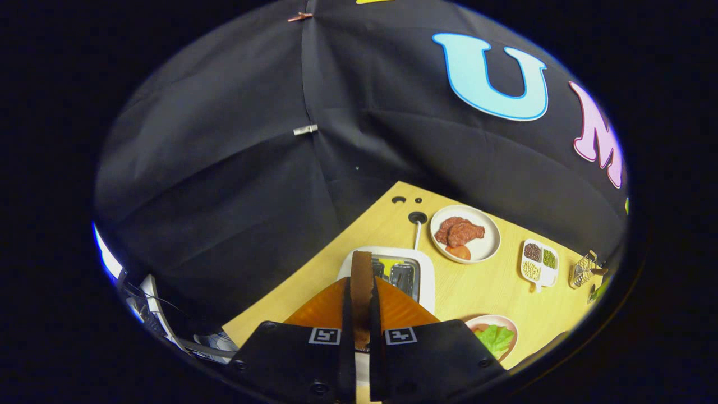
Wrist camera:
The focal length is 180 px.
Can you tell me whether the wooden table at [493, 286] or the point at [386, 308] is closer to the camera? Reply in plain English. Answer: Checking the wooden table at [493, 286] against the point at [386, 308], the one with less depth is the point at [386, 308].
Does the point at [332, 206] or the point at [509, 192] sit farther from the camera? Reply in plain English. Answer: Out of the point at [332, 206] and the point at [509, 192], the one further from the camera is the point at [332, 206].
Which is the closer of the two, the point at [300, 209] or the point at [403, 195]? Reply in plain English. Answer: From the camera's viewpoint, the closer of the point at [300, 209] and the point at [403, 195] is the point at [403, 195].
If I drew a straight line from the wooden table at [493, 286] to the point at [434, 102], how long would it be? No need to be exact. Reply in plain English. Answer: As the crow flies, the wooden table at [493, 286] to the point at [434, 102] is 57 centimeters.
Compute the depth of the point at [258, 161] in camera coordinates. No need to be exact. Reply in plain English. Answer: Measured from the camera, the point at [258, 161] is 53 centimeters away.
